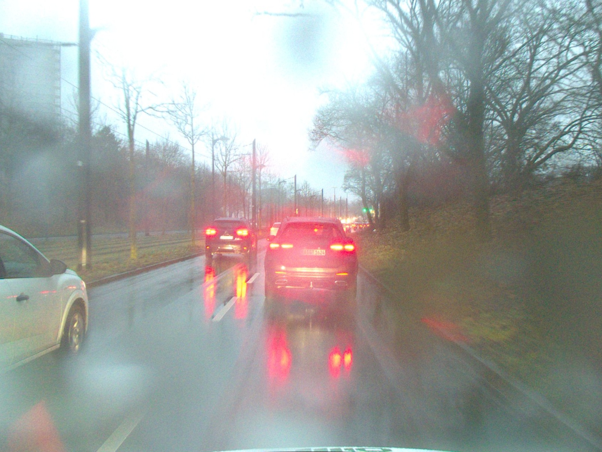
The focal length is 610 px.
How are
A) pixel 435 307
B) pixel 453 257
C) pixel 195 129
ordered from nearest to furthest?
pixel 435 307 < pixel 453 257 < pixel 195 129

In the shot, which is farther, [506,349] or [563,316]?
[563,316]

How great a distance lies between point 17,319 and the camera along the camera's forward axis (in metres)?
5.24

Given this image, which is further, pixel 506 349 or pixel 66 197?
pixel 66 197

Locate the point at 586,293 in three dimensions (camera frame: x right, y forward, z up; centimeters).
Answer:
(383, 810, -87)

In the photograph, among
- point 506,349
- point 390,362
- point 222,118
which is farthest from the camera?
point 222,118

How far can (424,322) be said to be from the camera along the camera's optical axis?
9541 millimetres

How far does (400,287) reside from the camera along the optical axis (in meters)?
13.2

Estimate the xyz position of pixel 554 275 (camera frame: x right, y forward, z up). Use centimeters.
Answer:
(403, 961, -74)

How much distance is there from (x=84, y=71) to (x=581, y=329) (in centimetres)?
1342

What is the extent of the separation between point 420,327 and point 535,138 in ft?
44.4

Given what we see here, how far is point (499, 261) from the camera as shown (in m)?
12.1

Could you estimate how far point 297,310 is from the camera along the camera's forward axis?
11.1m

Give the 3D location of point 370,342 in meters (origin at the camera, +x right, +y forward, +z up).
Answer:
(1.27, 10.98, -2.01)

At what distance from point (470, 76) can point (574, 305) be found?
7944mm

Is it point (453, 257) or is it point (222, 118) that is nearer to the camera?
point (453, 257)

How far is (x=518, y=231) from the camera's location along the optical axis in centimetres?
1306

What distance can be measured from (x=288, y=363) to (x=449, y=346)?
394 cm

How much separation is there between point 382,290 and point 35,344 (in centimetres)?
675

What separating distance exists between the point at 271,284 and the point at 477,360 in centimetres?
502

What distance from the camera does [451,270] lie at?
13620 mm

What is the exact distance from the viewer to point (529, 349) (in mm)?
6419

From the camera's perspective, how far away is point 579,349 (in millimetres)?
5994
